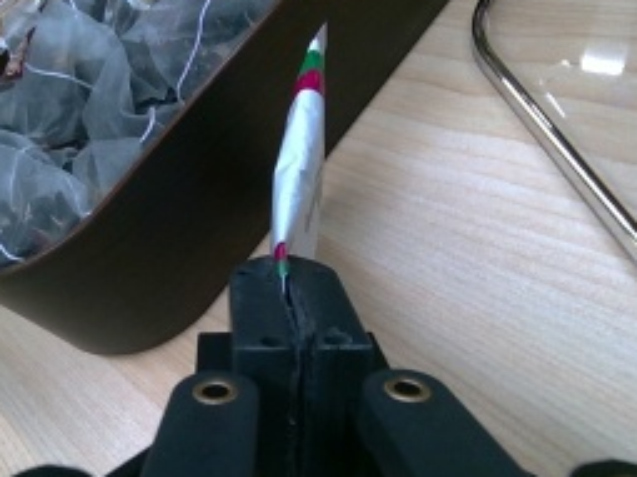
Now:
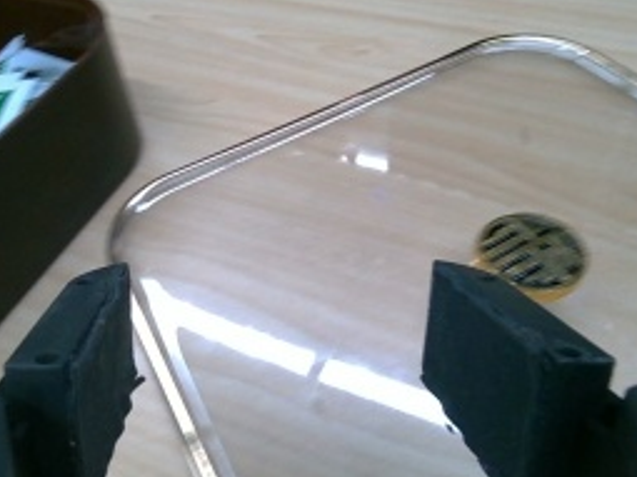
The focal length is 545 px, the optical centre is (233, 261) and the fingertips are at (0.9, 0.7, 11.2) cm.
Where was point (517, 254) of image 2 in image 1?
out of view
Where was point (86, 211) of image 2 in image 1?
[433, 6]
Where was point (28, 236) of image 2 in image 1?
[387, 22]
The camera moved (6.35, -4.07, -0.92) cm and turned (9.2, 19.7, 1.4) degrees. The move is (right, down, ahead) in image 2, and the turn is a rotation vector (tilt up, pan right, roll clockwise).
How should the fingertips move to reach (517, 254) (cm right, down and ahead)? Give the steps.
In image 1: out of view, so can't triangulate
Estimated depth ≈ 17.6 cm
Right of the camera = (x − centre x) × depth / focal length = (517 − 233) × 17.6 / 545 = 9.2 cm
Down from the camera = (y − centre y) × depth / focal length = (254 − 261) × 17.6 / 545 = -0.2 cm
From the fingertips = (right, down, depth) − fingertips = (9.2, -0.2, 17.6) − (0.9, 0.7, 11.2) = (8.3, -0.9, 6.4) cm
Between the fingers? no
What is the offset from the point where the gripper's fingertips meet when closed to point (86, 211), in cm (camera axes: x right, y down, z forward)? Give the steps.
In image 1: (433, 6)
Lens distortion: small
Without the rotation = (433, 6) rotated by (-9.2, -19.7, -1.4) degrees = (227, 116)
Disparity in x = 227 − 86 = 141 px
Pixels from centre = 227 − 233 = -6 px
Depth = (focal length × move right − pixels from centre × move ahead) / disparity = (545 × 6.35 − (-6) × (-0.92)) / 141 = (3460.75 − 5.52) / 141 = 3455.23 / 141 = 24.5 cm
Right of the camera = (x − centre x) × depth / focal length = (86 − 233) × 24.5 / 545 = -6.6 cm
Down from the camera = (y − centre y) × depth / focal length = (211 − 261) × 24.5 / 545 = -2.2 cm
From the fingertips = (right, down, depth) − fingertips = (-6.6, -2.2, 24.5) − (0.9, 0.7, 11.2) = (-7.5, -2.9, 13.3) cm
Between the fingers? no
